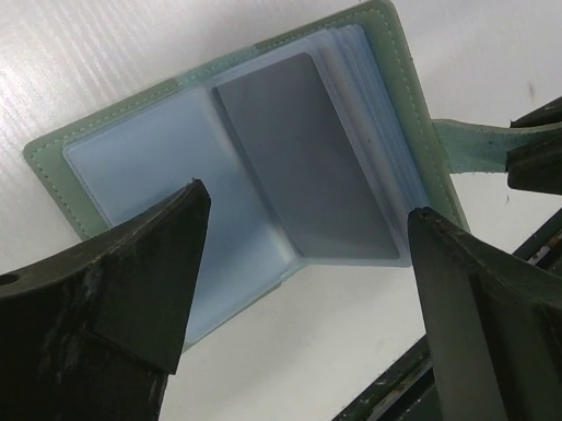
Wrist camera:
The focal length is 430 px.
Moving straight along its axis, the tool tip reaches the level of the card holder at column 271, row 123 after four centimetres.
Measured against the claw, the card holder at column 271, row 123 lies left.
